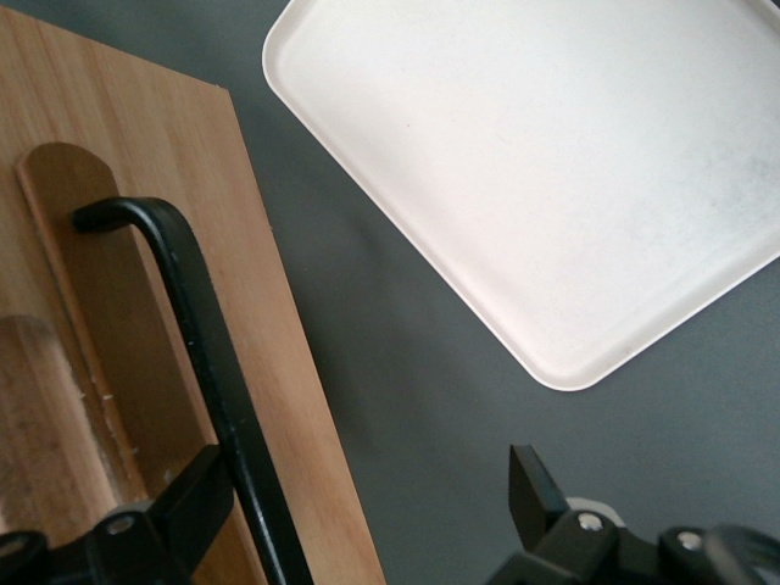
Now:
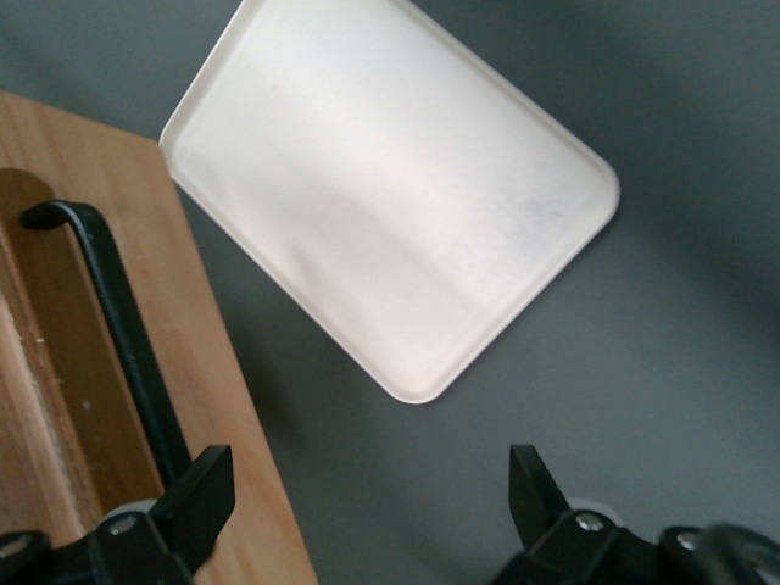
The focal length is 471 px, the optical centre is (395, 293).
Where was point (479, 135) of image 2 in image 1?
[699, 68]
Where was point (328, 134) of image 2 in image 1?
[488, 52]
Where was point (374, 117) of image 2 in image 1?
[555, 34]
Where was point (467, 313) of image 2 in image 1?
[642, 292]
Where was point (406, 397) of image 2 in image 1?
[551, 382]
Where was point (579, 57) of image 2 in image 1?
out of view
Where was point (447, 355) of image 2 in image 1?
[609, 338]
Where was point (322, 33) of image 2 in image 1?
out of view
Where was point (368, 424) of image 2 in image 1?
[495, 406]
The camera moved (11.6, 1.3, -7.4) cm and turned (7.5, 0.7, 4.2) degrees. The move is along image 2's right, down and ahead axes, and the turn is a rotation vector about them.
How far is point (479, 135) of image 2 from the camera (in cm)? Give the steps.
Match in image 1: (699, 68)
Lens distortion: small
Corrected for the turn = (699, 68) rotated by (-7.5, -0.7, -4.2) degrees = (661, 121)
Disparity in x = 661 - 479 = 182 px
Pixels from centre = 661 - 395 = 266 px
Depth = (focal length * move right - pixels from centre * move ahead) / disparity = (471 * 11.6 - 266 * (-7.4)) / 182 = (5463.6 - (-1968.4)) / 182 = 7432 / 182 = 40.8 cm
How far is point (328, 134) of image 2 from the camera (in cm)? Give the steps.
Match in image 1: (488, 52)
Lens distortion: small
Corrected for the turn = (488, 52) rotated by (-7.5, -0.7, -4.2) degrees = (462, 120)
Disparity in x = 462 - 328 = 134 px
Pixels from centre = 462 - 395 = 67 px
Depth = (focal length * move right - pixels from centre * move ahead) / disparity = (471 * 11.6 - 67 * (-7.4)) / 134 = (5463.6 - (-495.8)) / 134 = 5959.4 / 134 = 44.5 cm
